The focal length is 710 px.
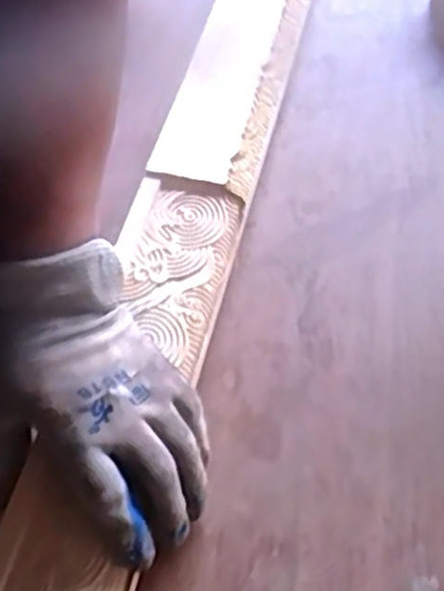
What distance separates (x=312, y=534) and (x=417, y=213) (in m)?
0.267

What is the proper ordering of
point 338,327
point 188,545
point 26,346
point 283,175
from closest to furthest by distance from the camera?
point 26,346 → point 188,545 → point 338,327 → point 283,175

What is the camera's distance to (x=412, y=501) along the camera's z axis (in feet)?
1.483

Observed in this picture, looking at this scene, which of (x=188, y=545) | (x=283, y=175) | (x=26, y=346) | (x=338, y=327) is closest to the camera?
(x=26, y=346)

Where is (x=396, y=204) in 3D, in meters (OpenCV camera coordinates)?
(0.146, -0.076, 0.576)

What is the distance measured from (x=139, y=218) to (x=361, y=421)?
8.58 inches

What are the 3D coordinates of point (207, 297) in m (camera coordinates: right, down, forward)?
(-0.009, 0.001, 0.500)

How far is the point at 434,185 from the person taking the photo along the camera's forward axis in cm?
57.2

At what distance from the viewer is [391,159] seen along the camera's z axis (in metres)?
0.592

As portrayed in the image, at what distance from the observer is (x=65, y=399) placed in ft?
1.310

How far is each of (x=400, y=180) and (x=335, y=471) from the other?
0.833ft

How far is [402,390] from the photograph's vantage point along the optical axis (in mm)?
498

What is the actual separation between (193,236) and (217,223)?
0.070ft

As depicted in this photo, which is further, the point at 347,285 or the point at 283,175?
the point at 283,175

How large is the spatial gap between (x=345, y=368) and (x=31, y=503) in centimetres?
22.5

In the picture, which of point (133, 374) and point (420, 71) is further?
point (420, 71)

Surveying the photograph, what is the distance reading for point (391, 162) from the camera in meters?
0.590

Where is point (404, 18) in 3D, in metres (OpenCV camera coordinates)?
(0.181, -0.276, 0.675)

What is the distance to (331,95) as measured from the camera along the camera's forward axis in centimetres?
63.1

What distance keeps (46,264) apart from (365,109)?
0.343 m

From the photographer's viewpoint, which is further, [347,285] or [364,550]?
[347,285]

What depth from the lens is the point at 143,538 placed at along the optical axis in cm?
41.0

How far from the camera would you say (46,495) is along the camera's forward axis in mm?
425
